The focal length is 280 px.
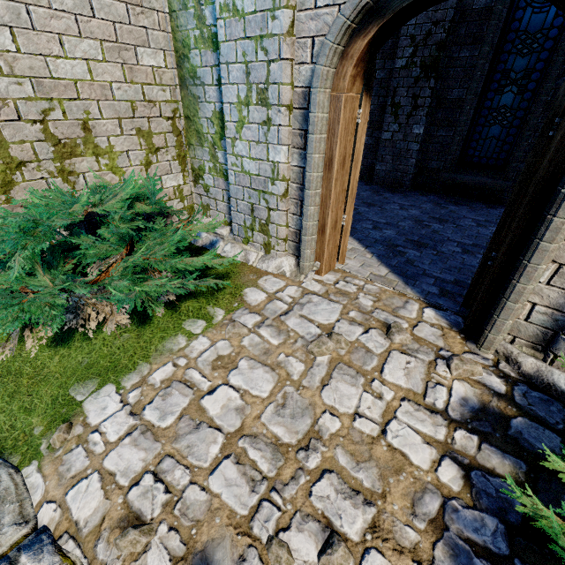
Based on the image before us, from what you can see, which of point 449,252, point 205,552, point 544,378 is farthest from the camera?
point 449,252

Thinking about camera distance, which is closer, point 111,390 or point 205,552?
point 205,552

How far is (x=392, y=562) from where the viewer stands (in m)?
1.60

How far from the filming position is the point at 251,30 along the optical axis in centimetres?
279

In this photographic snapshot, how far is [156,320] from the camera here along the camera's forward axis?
10.3 ft

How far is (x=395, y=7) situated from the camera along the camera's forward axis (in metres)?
2.20

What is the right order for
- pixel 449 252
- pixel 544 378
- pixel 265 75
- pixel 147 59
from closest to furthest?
pixel 544 378 < pixel 265 75 < pixel 147 59 < pixel 449 252

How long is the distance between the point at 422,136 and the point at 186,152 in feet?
18.9

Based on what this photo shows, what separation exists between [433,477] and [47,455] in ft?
9.33

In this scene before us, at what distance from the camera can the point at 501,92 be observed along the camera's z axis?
621 centimetres

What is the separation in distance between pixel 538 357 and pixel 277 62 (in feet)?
12.0

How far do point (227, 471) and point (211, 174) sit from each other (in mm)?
3863

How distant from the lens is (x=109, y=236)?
2.82 m

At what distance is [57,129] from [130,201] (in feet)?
3.62

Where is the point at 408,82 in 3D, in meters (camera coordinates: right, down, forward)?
(2.93, -4.65, 6.57)

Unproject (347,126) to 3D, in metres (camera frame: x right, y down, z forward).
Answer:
(0.67, -1.62, 2.94)

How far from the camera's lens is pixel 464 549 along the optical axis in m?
1.65

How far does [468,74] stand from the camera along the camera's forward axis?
6105 millimetres

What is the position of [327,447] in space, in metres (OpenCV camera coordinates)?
(0.34, 1.23, 2.11)

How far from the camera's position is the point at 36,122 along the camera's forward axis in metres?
3.00

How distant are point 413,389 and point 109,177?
4.31 metres

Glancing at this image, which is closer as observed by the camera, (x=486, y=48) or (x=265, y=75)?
(x=265, y=75)
